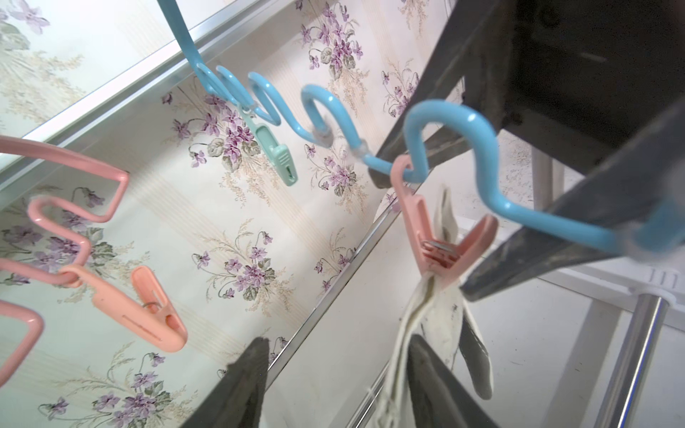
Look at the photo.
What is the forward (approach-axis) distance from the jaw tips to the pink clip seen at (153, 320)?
Roughly 4.2 centimetres ahead of the tips.
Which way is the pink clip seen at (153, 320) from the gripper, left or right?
Left, I think.
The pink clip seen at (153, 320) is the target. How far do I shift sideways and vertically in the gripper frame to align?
Move 11.4 centimetres to the left and 3.6 centimetres down.
